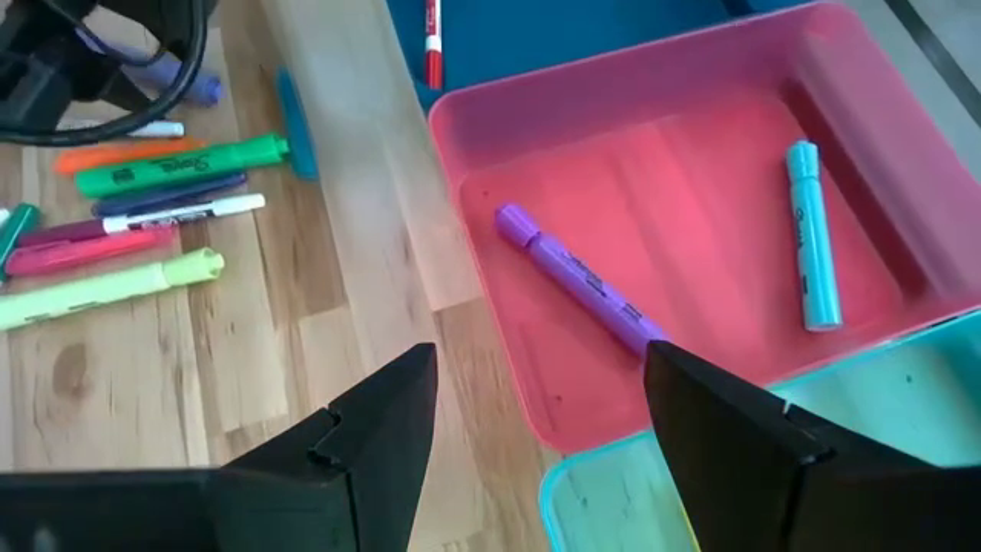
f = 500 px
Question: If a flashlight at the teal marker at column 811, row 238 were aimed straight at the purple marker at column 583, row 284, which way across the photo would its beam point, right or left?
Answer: left

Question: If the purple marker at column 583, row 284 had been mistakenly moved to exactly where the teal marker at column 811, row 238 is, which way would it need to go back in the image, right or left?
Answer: left

